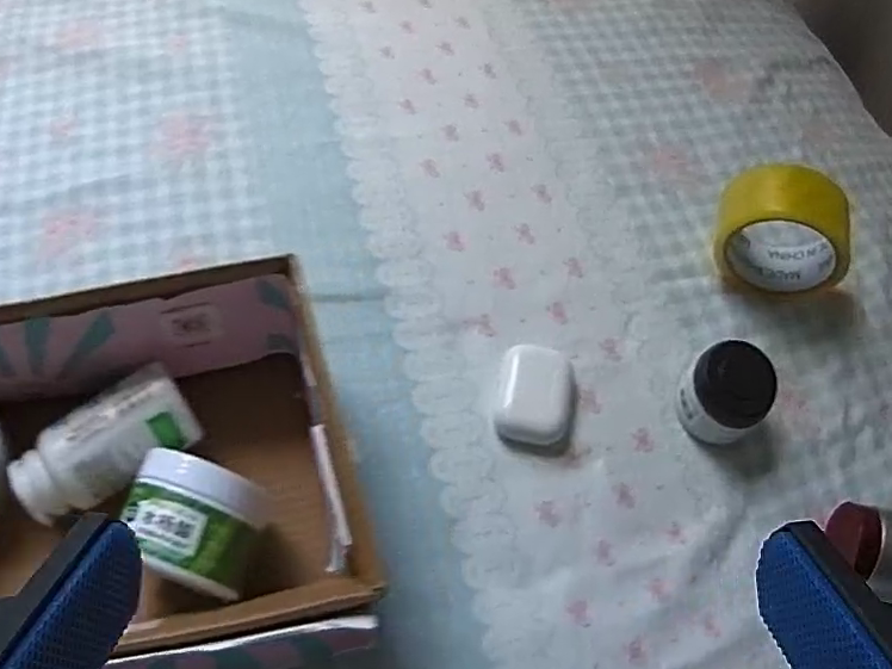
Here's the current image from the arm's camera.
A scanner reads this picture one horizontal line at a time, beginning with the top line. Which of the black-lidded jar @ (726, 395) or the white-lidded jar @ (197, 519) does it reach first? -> The black-lidded jar
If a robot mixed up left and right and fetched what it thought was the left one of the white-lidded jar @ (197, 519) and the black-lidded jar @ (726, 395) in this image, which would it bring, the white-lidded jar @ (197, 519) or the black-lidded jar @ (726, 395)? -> The black-lidded jar
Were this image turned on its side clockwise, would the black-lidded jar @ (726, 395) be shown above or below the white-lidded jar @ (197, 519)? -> Below
